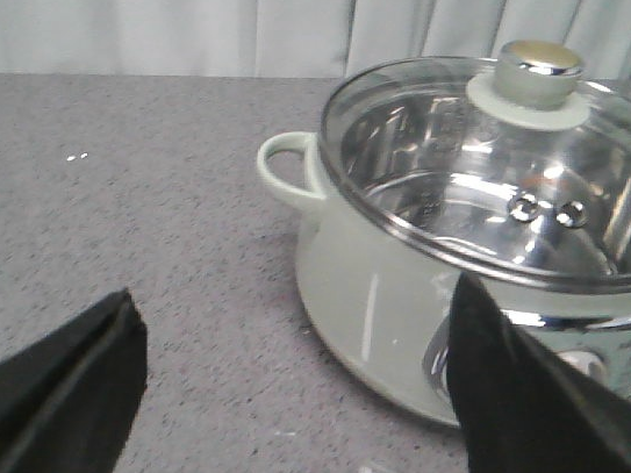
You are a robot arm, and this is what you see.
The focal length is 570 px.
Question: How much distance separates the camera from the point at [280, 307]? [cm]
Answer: 41.5 cm.

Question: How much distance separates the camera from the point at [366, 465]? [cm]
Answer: 33.0 cm.

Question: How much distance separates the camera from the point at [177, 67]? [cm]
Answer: 68.5 cm.

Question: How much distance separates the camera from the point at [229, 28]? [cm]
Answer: 65.8 cm.

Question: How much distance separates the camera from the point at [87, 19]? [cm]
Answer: 62.8 cm.

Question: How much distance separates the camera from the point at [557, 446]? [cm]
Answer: 8.1 cm.

